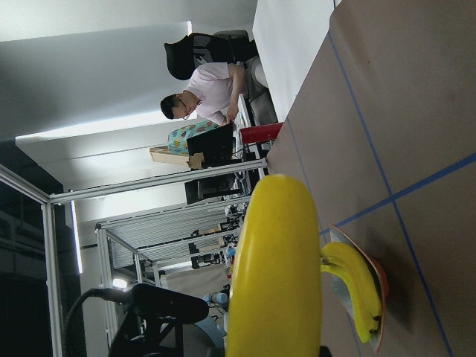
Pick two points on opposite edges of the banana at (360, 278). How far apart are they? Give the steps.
Physical size ≈ 15.6 cm
Edge pixels: (329, 243), (381, 302)
Apparent size = √((381 - 329)² + (302 - 243)²) = 79 px
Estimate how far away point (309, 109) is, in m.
0.96
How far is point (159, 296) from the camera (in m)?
0.35
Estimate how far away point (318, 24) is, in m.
1.01
